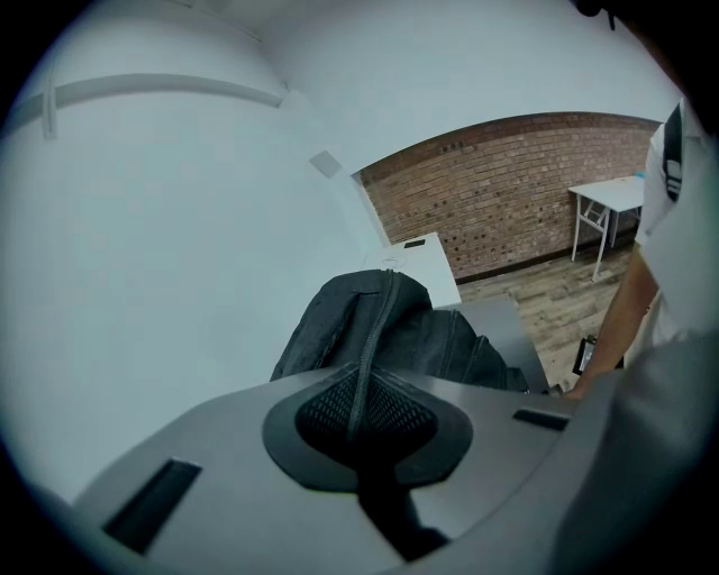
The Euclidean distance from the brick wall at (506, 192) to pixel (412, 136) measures 92.0 centimetres.
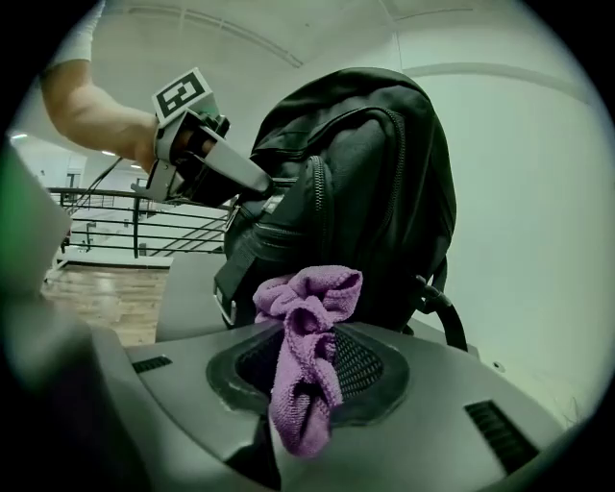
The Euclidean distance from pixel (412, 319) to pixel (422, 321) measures 4.6 centimetres.
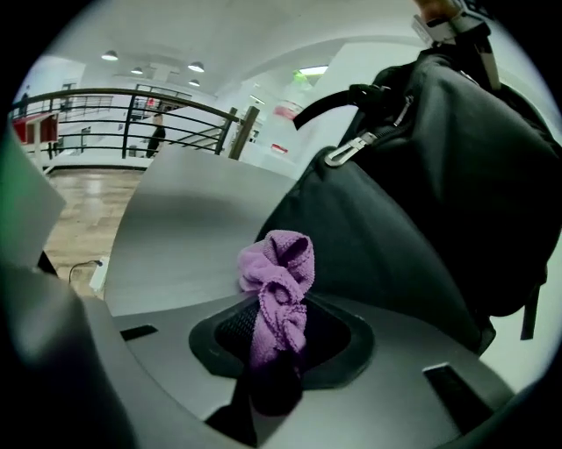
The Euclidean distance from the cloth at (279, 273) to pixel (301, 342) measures 5.4 centimetres.
